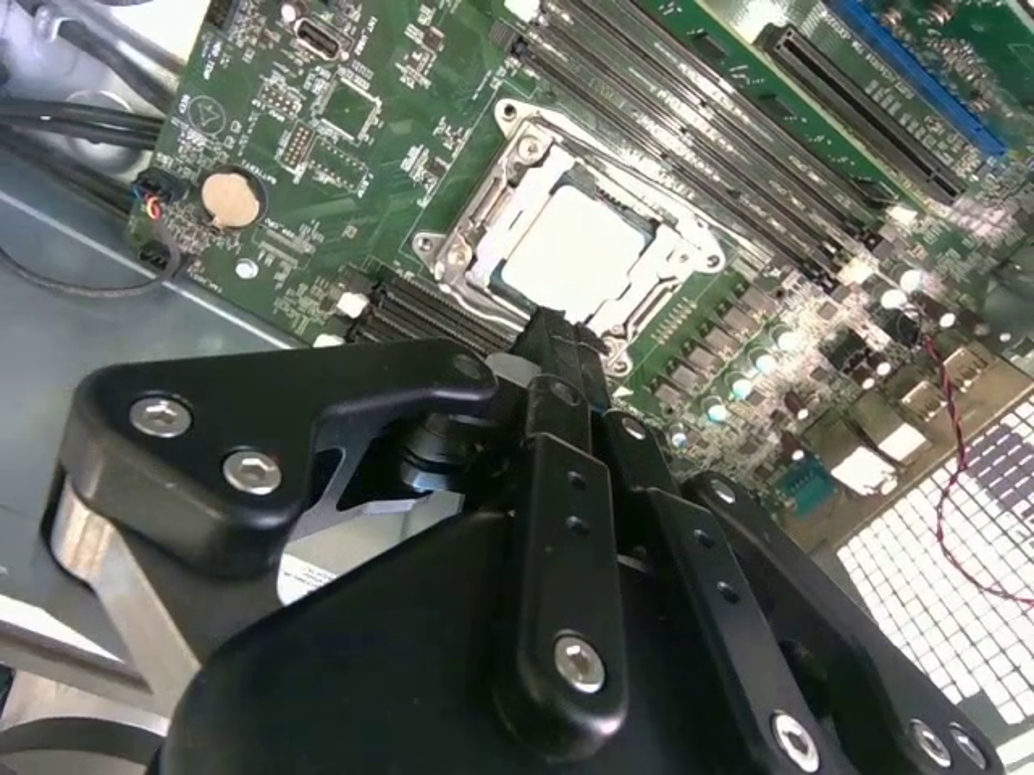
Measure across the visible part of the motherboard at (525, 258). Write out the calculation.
Actual size ≈ 31.7 cm
Edge pixels: (189, 258), (1017, 258)
Size in the image = 1017 - 189 = 828 px
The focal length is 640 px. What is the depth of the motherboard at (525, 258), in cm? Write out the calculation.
Distance = focal length × actual size / size in the image = 640 × 31.7 / 828 = 24.5 cm
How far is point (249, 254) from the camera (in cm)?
24.2
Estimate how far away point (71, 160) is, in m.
0.238
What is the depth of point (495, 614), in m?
0.071
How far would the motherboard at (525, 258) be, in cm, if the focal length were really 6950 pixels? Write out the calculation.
Distance = focal length × actual size / size in the image = 6950 × 31.7 / 828 = 266.1 cm
